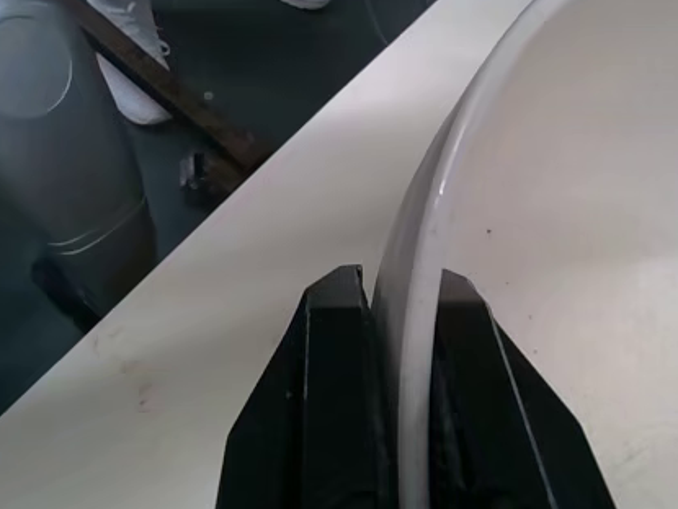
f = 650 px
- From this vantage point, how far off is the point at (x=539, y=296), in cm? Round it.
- Around 13 cm.
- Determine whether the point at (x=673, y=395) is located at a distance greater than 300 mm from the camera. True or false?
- false
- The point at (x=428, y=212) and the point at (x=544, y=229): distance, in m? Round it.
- About 0.06 m apart.
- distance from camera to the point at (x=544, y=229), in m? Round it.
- It's 0.12 m away.
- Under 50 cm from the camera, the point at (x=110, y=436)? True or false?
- true
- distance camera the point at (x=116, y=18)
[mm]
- Close to 917 mm.
